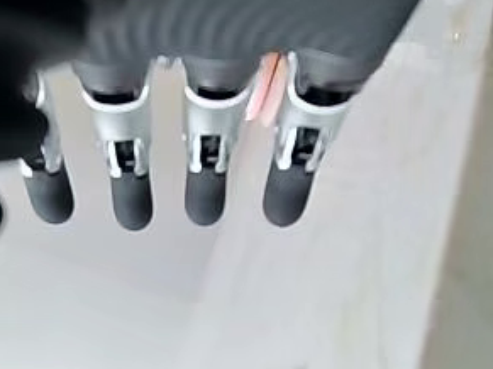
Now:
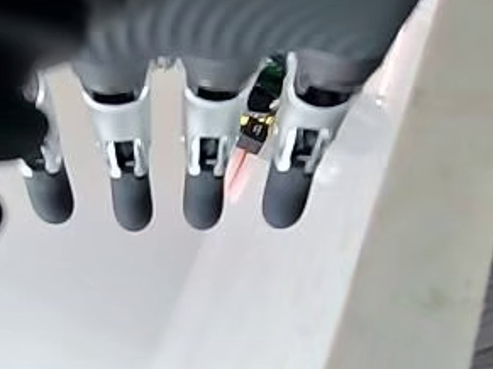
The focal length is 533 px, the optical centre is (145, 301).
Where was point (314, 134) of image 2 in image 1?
on the gripper
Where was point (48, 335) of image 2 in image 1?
[86, 288]
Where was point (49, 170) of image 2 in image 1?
on the gripper
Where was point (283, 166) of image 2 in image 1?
on the gripper
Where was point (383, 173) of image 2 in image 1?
out of view
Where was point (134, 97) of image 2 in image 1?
on the gripper
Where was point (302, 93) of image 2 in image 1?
on the gripper
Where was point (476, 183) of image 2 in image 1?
out of view
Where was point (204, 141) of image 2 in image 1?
on the gripper
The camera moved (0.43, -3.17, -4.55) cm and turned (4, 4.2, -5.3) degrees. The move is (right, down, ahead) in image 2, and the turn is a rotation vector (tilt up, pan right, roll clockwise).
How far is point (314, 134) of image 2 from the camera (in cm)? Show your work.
Match in image 1: it moves with the camera, so can't triangulate
Estimated depth ~ 13.0 cm
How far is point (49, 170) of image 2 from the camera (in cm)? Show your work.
Match in image 1: it moves with the camera, so can't triangulate
Estimated depth ~ 16.6 cm
